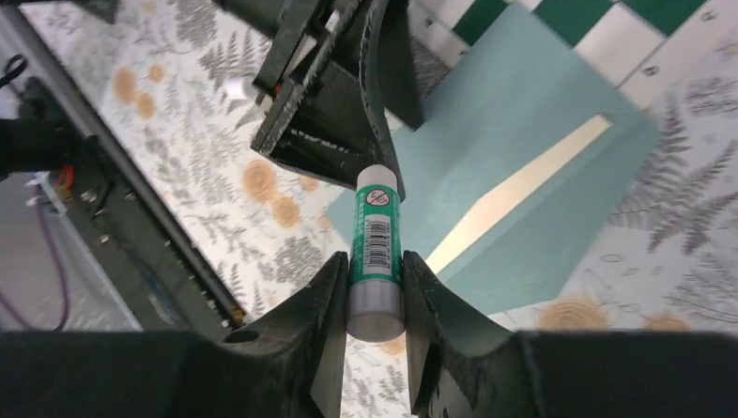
what is distance between pixel (627,87) and pixel (21,78)
(in cm)
68.6 centimetres

How distant is pixel (182,327) from pixel (648,291) in cm?
44.9 centimetres

how far apart pixel (93,54) and pixel (229,217)
(in cm)
27.0 centimetres

In terms of distance from the camera, by what margin does pixel (182,327) exceed pixel (627,87) in cm?
21.5 centimetres

depth check: pixel (648,291) vs pixel (92,131), which is farther
pixel (92,131)

What's the range from the camera to pixel (21,78) in cm?
53.6 centimetres

